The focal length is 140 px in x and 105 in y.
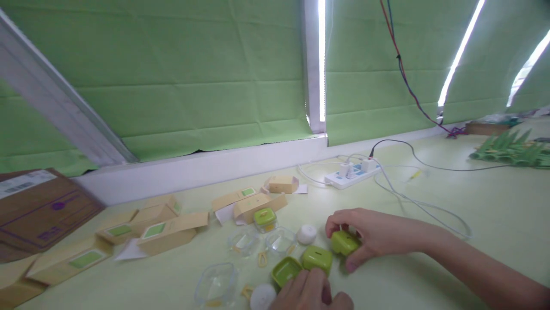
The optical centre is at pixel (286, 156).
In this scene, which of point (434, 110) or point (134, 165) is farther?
point (434, 110)

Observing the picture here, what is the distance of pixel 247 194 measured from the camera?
14.96 inches

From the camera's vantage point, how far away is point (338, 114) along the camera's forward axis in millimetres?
577

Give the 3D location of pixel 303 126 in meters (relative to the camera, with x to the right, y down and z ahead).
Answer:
(0.082, -0.191, 0.674)

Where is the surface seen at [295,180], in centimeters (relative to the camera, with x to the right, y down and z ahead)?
(2.7, 9.9, 43.9)

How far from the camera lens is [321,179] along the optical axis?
1.569 ft

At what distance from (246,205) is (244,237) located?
0.084 metres

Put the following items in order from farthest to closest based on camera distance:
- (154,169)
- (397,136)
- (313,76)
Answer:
(397,136) > (313,76) > (154,169)

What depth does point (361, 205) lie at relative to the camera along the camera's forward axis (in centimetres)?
35.7

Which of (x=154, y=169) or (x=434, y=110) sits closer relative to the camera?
(x=154, y=169)

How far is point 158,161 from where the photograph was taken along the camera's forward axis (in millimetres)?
459

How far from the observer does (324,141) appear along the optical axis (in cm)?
61.2

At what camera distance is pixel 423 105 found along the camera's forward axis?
2.359 ft

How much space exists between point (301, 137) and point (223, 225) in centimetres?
54.1

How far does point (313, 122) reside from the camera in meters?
0.640

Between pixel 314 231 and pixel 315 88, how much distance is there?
633 millimetres

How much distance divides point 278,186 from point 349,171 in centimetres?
23.3

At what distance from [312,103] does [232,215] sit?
60.2cm

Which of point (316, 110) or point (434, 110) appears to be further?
point (434, 110)

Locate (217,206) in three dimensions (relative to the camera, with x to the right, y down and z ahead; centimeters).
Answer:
(-17.7, 16.7, 35.9)

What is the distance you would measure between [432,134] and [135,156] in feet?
4.768

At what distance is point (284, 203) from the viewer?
0.376 meters

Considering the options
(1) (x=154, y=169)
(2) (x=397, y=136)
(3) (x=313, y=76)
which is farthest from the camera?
(2) (x=397, y=136)
